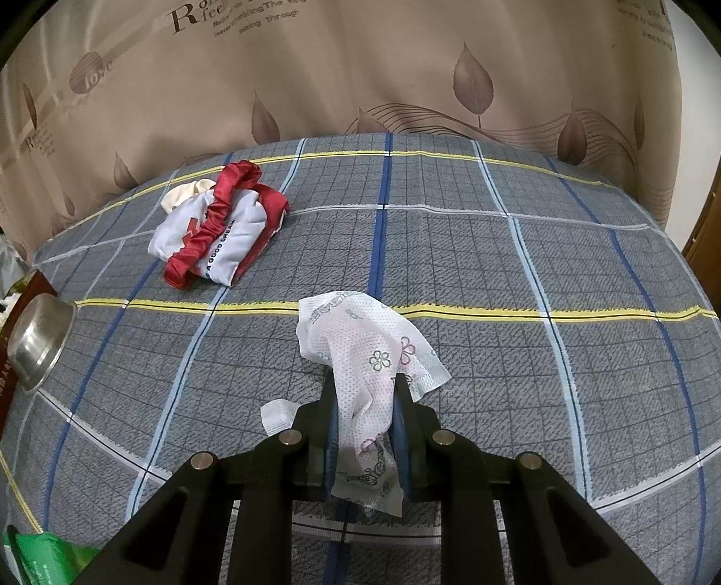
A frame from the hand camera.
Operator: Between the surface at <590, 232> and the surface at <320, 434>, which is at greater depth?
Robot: the surface at <590, 232>
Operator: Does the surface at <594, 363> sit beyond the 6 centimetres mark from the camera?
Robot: yes
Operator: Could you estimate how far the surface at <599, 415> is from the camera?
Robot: about 9.7 centimetres
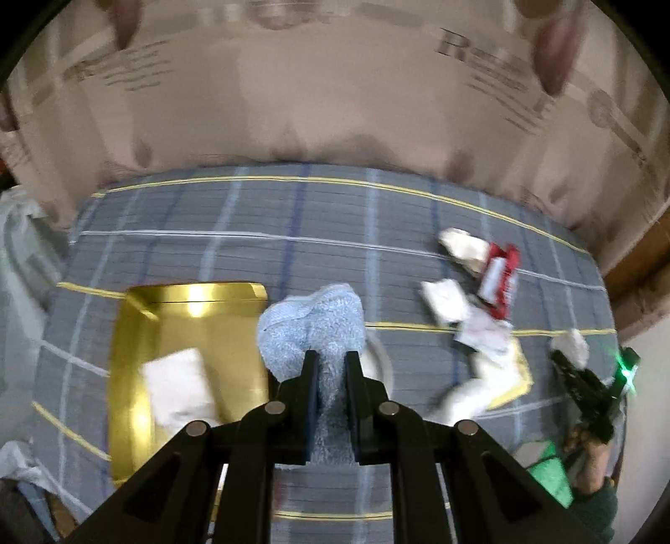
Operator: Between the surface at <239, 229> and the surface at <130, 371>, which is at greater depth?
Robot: the surface at <239, 229>
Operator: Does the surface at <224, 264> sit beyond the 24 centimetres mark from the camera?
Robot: yes
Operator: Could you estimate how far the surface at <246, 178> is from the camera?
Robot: about 36.2 centimetres
